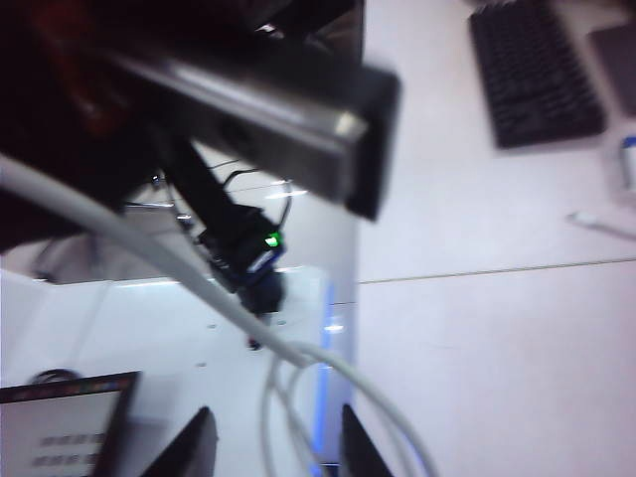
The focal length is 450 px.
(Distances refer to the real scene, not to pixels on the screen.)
How far from point (588, 125) is point (109, 124)?

My estimate is 664 mm.

How far from point (598, 313) is point (550, 48)?

My estimate is 456 mm.

How far from point (453, 174) is point (98, 196)?

My estimate is 599 mm.

